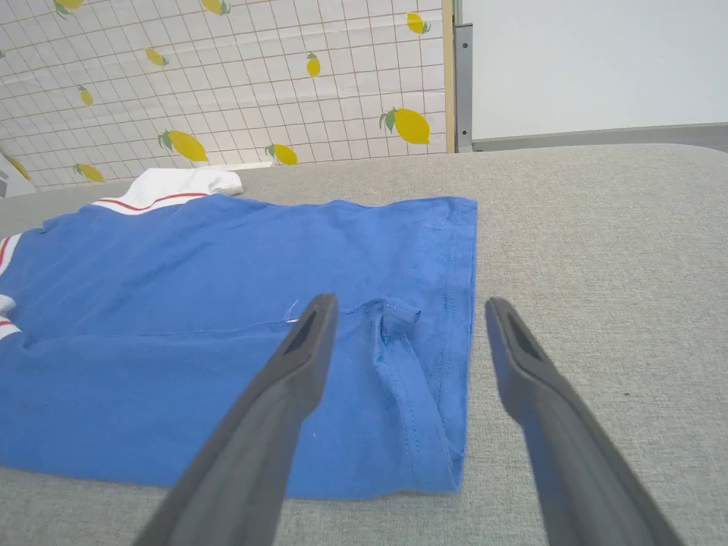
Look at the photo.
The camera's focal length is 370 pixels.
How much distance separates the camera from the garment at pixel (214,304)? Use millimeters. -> Looking through the camera, the garment at pixel (214,304) is about 269 mm away.
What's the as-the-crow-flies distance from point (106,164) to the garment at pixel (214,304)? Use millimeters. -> Measured in 3D, the distance from point (106,164) to the garment at pixel (214,304) is 923 mm.
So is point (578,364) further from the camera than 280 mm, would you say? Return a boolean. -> False
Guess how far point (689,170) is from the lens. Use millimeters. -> Seen from the camera, point (689,170) lies at a depth of 306 mm.
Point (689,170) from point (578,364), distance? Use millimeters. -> The vector from point (689,170) to point (578,364) has a length of 255 mm.
